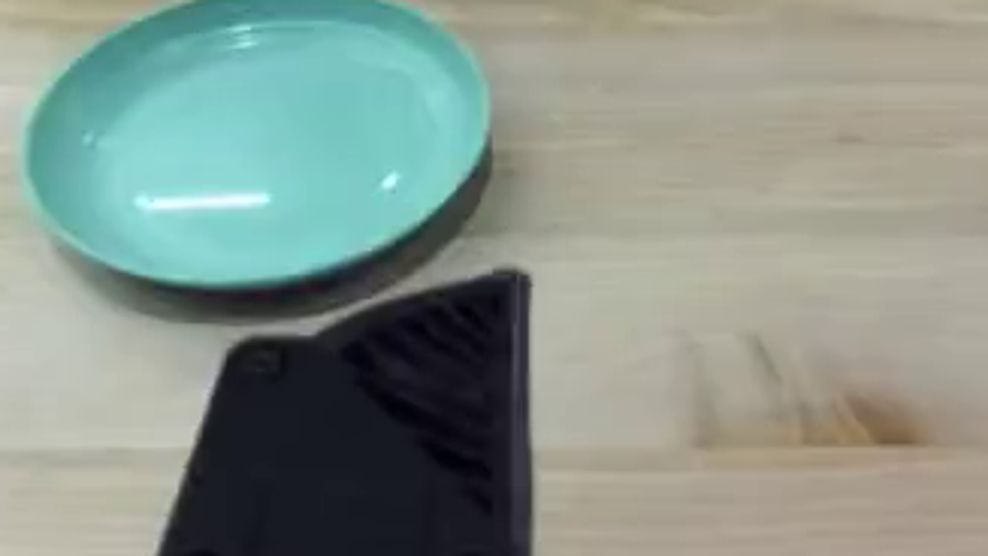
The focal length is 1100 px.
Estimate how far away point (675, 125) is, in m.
0.459
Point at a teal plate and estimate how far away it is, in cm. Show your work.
Location: (258, 134)
Edges: (22, 148), (490, 148)
Size in the image = 490 - 22 = 468 px
True size ~ 17.6 cm
Depth = focal length * true size / size in the image = 1100 * 17.6 / 468 = 41.4 cm
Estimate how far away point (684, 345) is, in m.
0.377
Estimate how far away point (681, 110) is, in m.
0.467
